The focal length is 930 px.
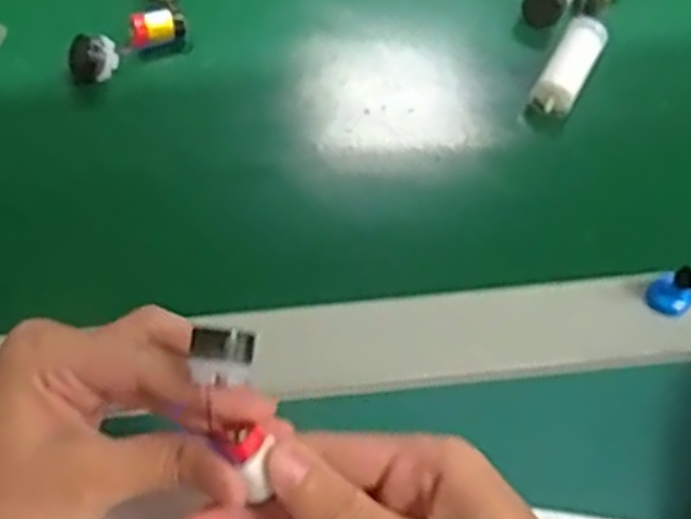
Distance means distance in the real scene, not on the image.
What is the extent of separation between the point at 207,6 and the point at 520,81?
0.583 ft

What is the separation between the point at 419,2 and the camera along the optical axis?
1.788 feet

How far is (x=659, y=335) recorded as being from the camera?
0.449 m

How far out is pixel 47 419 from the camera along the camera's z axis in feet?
1.015

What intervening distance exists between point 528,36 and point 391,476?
29.9 cm

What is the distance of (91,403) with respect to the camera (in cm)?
33.4

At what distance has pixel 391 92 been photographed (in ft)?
1.726

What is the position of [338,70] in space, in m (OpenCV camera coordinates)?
(-0.007, -0.104, 0.520)

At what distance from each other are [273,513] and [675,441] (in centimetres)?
20.1

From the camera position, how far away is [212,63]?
0.495 meters

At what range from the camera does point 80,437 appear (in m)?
0.312

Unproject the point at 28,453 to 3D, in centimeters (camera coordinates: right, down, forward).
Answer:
(-11.0, 6.6, 30.6)

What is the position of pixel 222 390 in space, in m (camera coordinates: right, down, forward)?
(-0.042, 0.043, 0.303)

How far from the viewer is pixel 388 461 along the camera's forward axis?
1.090 feet

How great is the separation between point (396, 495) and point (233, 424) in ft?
0.210

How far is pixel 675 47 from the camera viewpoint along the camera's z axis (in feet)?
1.819
